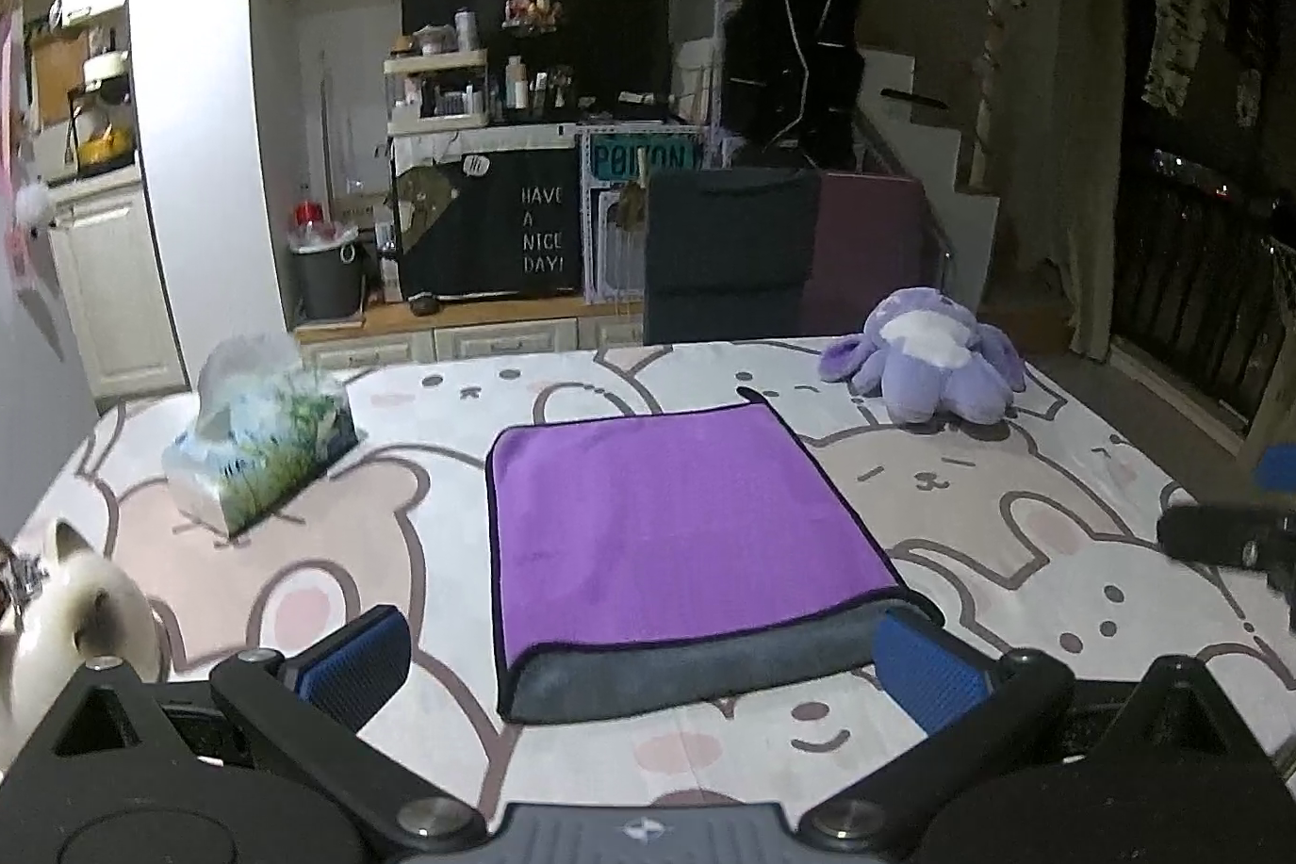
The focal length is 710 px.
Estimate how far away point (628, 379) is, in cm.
78.0
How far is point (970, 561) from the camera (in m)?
0.53
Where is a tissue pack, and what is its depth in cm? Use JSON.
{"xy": [274, 421], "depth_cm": 55.3}
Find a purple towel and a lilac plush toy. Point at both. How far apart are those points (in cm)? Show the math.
Purple towel: at (635, 532), depth ≈ 54.5 cm
Lilac plush toy: at (924, 353), depth ≈ 70.4 cm
Difference in the image plane ≈ 34.8 cm
Depth difference = 70.4 - 54.5 = 15.9 cm
Total distance = √(difference in the image plane² + depth difference²) = √(34.8² + 15.9²) = 38.3 cm
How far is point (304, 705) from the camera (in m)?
0.08
